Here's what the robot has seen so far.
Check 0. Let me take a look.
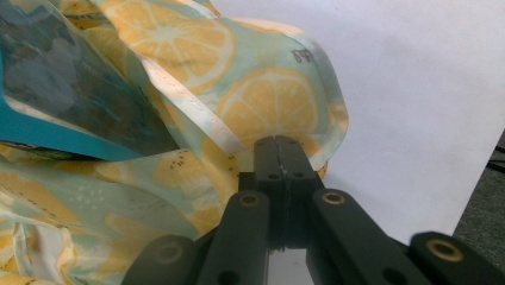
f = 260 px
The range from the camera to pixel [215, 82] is 0.119 m.
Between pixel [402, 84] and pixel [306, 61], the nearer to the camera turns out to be pixel [306, 61].
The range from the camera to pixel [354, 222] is 0.061 m.
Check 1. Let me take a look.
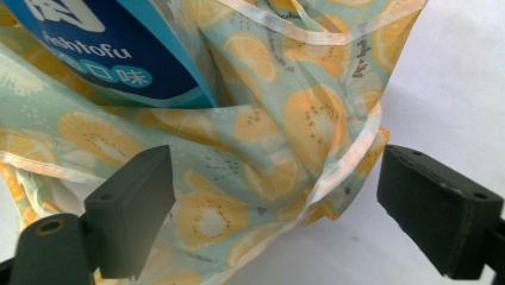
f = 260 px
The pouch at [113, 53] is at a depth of 0.085 m.
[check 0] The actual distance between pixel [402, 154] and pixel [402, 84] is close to 0.061 m.
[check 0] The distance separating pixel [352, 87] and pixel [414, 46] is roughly 0.068 m.
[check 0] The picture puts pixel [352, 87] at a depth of 0.218 m.
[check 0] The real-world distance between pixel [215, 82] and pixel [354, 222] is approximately 0.085 m.
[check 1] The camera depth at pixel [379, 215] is 0.168 m.
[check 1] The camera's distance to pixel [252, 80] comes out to 0.124 m.
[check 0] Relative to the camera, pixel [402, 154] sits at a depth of 0.198 m.
